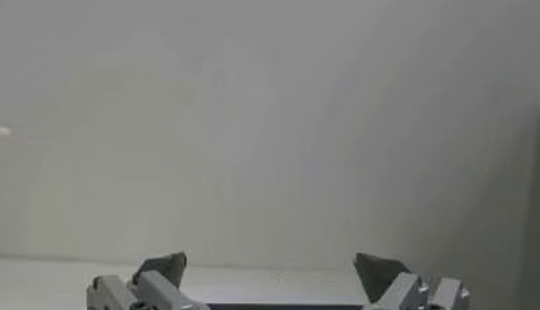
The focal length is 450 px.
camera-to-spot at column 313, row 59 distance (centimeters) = 69
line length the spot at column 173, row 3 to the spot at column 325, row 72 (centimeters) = 25
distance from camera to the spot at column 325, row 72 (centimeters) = 69
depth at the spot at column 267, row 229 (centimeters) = 69
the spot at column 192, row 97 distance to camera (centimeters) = 67
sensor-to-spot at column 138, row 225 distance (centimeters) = 67
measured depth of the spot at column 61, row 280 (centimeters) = 57
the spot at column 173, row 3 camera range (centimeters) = 66
